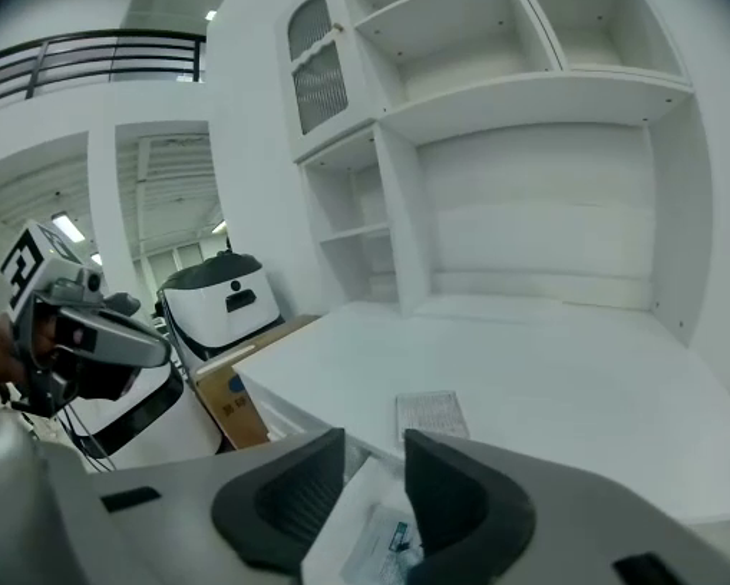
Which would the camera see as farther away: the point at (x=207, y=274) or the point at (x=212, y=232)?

the point at (x=212, y=232)

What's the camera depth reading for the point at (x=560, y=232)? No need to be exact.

around 48 cm

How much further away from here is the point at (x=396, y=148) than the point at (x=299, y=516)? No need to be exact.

around 48 cm

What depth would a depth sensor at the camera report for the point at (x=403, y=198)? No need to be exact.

around 56 cm

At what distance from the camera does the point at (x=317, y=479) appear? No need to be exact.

around 7 cm

